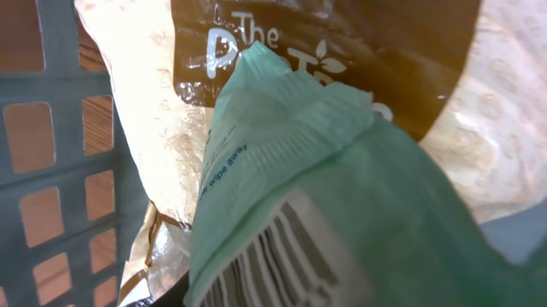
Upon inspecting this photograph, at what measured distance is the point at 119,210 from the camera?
5.48 inches

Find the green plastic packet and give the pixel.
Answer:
(343, 196)

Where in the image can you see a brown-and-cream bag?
(385,51)

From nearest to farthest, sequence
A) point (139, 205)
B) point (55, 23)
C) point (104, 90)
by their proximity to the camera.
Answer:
1. point (55, 23)
2. point (104, 90)
3. point (139, 205)

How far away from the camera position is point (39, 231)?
0.364 ft

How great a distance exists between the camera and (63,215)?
0.381 ft

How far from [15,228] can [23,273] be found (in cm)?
2.4

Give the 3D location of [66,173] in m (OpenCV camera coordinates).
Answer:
(-0.083, 0.008, 0.110)

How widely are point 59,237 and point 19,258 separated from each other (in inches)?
0.54

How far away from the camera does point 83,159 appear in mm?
113

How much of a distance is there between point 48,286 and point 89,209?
39 mm

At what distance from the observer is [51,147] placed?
0.101 metres

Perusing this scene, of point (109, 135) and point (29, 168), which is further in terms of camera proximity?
point (109, 135)

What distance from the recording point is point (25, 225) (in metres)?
0.105

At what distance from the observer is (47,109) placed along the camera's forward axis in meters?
0.095

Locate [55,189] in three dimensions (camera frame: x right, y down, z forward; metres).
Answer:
(-0.087, 0.014, 0.109)

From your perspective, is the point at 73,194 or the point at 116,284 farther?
the point at 116,284

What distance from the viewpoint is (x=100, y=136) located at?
11.5cm
